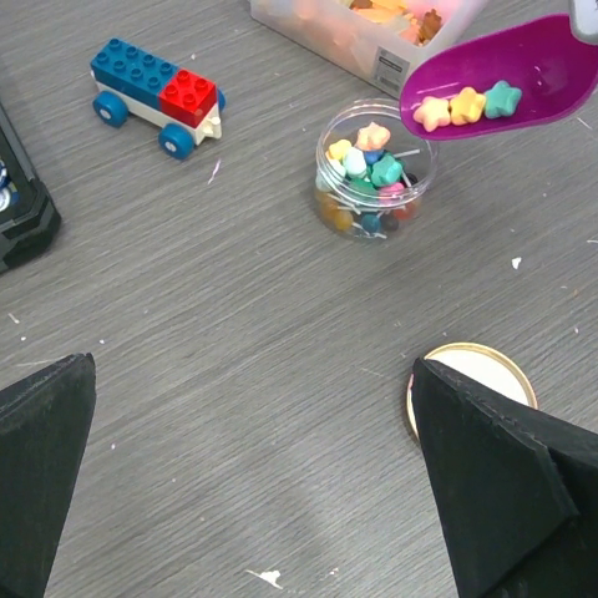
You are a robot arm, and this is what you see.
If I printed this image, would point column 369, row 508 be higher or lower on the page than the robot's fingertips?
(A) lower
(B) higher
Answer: A
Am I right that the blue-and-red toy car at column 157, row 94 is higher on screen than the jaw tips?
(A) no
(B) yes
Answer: B
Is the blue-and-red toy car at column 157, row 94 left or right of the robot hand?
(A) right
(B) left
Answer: B
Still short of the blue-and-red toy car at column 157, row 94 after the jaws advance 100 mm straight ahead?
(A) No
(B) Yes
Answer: B
